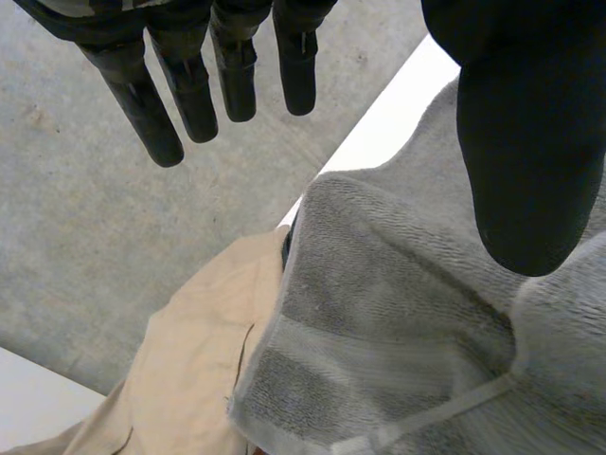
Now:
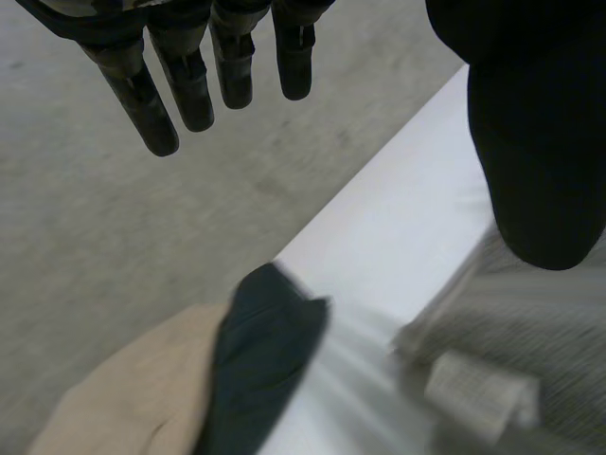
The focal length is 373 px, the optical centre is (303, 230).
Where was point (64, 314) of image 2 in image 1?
[123, 259]
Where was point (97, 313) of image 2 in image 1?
[151, 255]
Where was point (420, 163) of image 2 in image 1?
[448, 73]
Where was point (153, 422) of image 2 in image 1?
[245, 323]
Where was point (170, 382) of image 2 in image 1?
[250, 292]
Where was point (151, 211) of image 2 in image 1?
[186, 154]
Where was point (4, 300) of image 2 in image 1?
[68, 251]
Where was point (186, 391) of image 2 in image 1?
[267, 295]
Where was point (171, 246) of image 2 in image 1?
[209, 187]
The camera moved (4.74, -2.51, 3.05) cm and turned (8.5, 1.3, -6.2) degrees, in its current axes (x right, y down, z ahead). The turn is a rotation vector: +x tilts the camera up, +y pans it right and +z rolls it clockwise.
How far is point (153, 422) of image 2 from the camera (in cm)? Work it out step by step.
In image 1: (245, 323)
Lens distortion: small
Without the rotation = (245, 323) rotated by (-8.5, -1.3, 6.2) degrees = (220, 377)
Disparity in x = 220 - 153 = 67 px
Pixels from centre = 220 - 303 = -83 px
Depth = (focal length × move right - pixels from centre × move ahead) / disparity = (373 × 4.74 - (-83) × 3.05) / 67 = (1768.02 - (-253.15)) / 67 = 2021.17 / 67 = 30.2 cm
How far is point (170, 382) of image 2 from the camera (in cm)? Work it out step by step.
In image 1: (250, 292)
Lens distortion: small
Without the rotation = (250, 292) rotated by (-8.5, -1.3, 6.2) degrees = (230, 344)
Disparity in x = 230 - 170 = 60 px
Pixels from centre = 230 - 303 = -73 px
Depth = (focal length × move right - pixels from centre × move ahead) / disparity = (373 × 4.74 - (-73) × 3.05) / 60 = (1768.02 - (-222.65)) / 60 = 1990.67 / 60 = 33.2 cm
